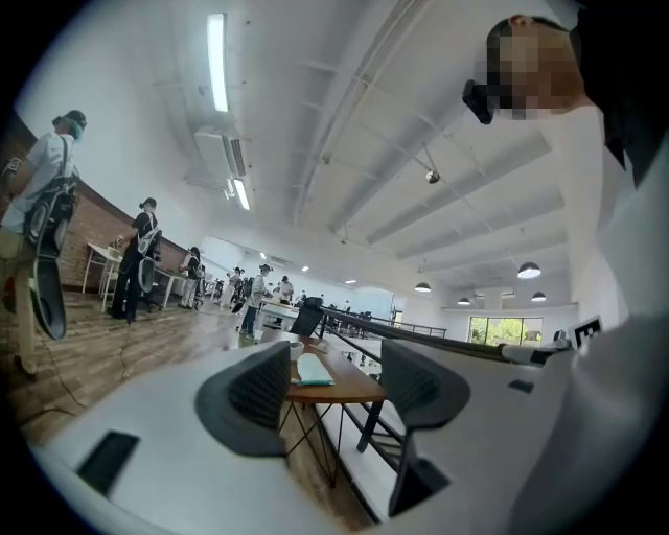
By my estimate, the point at 291,172 is 2.98m from the camera.
Measured from the camera, the closer of the point at 225,203 and the pouch seen at 312,371 is the pouch seen at 312,371.
The point at 276,202 has a depth from the camera of 4.07m.
From where the picture was taken, the point at 318,194 is about 3.65m away.
The distance from the camera to the point at 445,162 comes out to 2.12m.
Measured point to point, the pouch seen at 312,371 and the point at 318,194 are 3.76m apart.
The photo places the point at 313,189 at a depth of 3.49m.
The depth of the point at 398,147 is 1.59m.
